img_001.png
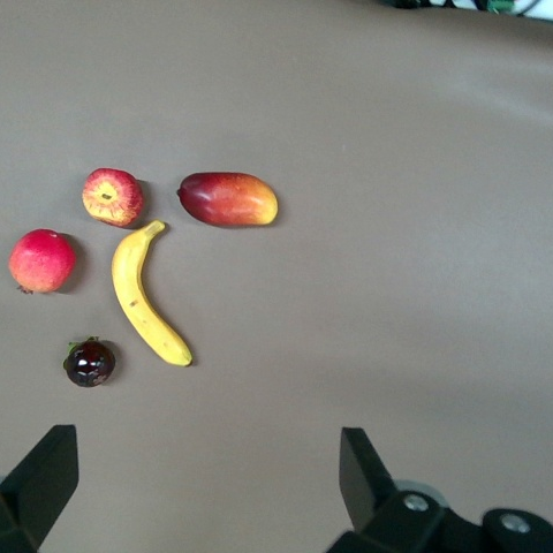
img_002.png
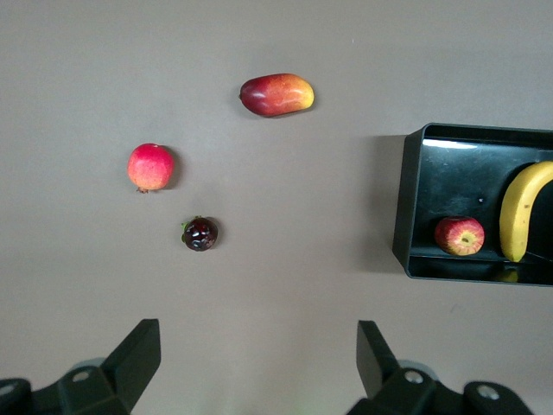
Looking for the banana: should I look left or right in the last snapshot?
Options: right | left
right
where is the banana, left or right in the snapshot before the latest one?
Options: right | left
left
